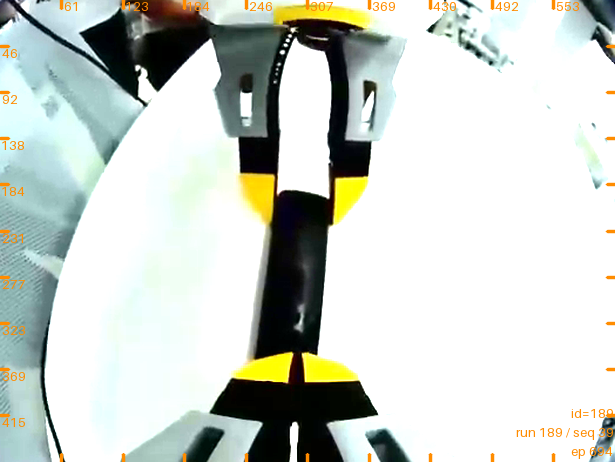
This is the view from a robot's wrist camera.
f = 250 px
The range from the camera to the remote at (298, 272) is 0.149 m.
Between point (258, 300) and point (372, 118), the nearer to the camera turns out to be point (372, 118).
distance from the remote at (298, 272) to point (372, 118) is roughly 0.099 m
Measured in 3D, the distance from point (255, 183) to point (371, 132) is 0.073 m.
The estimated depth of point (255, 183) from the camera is 0.142 m.
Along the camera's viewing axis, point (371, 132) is 0.124 m out.
